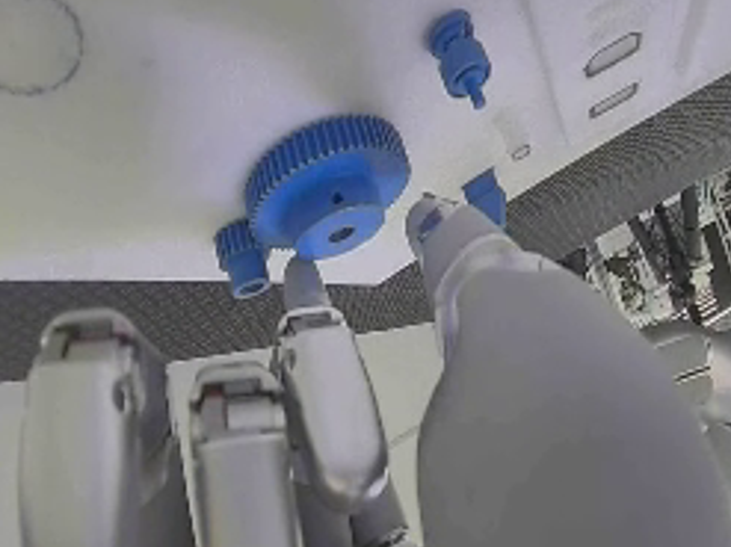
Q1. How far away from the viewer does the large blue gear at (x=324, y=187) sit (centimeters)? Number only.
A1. 12

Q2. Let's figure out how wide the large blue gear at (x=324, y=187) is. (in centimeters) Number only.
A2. 6

